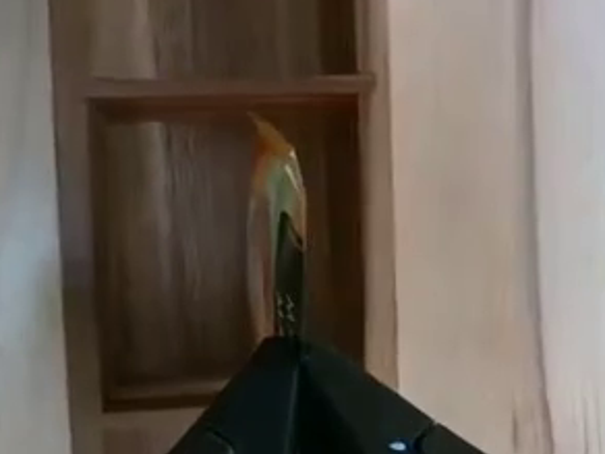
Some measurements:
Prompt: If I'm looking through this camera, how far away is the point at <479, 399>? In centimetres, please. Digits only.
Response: 22.1

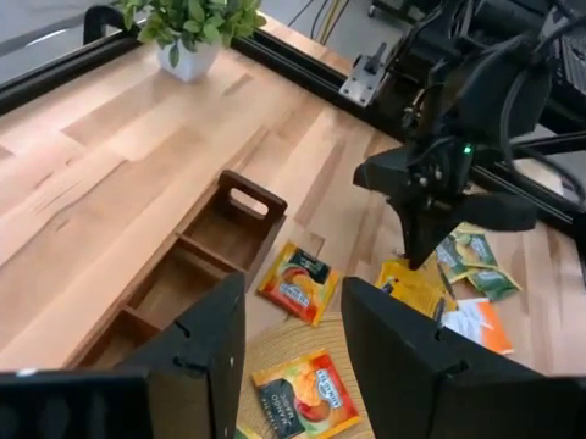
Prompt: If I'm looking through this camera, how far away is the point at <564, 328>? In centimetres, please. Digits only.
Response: 50.4

